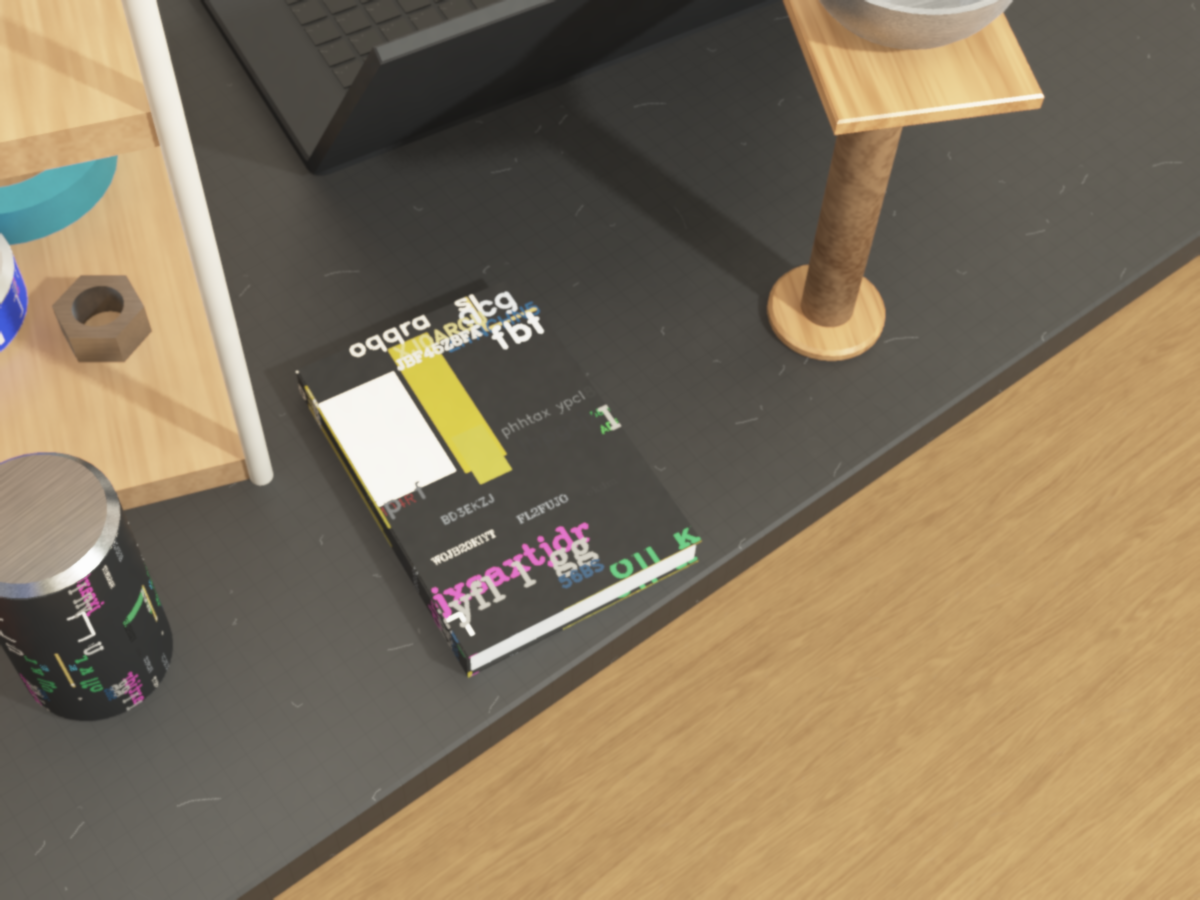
Along the camera's viewing axis, the book at (496, 473) is 77.6cm out.
The distance between the lens and the can at (76, 591) is 63.1cm.
The distance between the lens and point (523, 370) is 80.9cm.
In this image, the depth of the nut at (97, 301) is roughly 81.5cm.
Comparing point (1150, 465) and point (373, 415), the smaller distance from the camera belongs to point (373, 415).
A straight line from the book at (496, 473) to the nut at (97, 301) would be 22.0cm long.
In camera coordinates, point (450, 611) has a depth of 73.6cm.
Along the camera's viewing axis, point (138, 538) is 77.3cm out.
